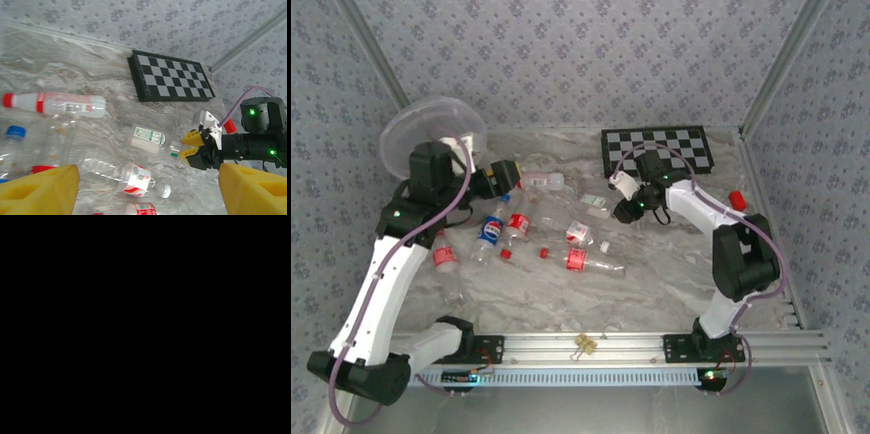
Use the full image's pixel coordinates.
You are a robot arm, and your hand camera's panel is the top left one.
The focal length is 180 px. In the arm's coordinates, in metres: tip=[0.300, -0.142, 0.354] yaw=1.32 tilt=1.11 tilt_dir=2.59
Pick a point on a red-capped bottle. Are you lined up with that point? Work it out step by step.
Red-capped bottle: pixel (54, 103)
Where the gripper would land if lowered straight down: (59, 208)
Offset right in the picture: about -0.066 m
Offset up in the picture: about 0.192 m
Picture right, in the arm's axes = (cos(yaw), sin(yaw)) = (cos(1.32), sin(1.32)) = (0.248, 0.969)
Picture up, in the arm's axes = (-sin(yaw), cos(yaw)) = (-0.969, 0.248)
Move = offset right * picture right + offset up * picture up = -0.066 * (0.248, 0.969) + 0.192 * (-0.969, 0.248) = (-0.202, -0.016) m
Goal = tip + move = (0.300, -0.142) + (-0.202, -0.016) = (0.098, -0.158) m
Distance to move = sqrt((-0.202)^2 + (-0.016)^2) = 0.203 m
Lined up (within 0.02 m)? 0.203 >= 0.02, so no
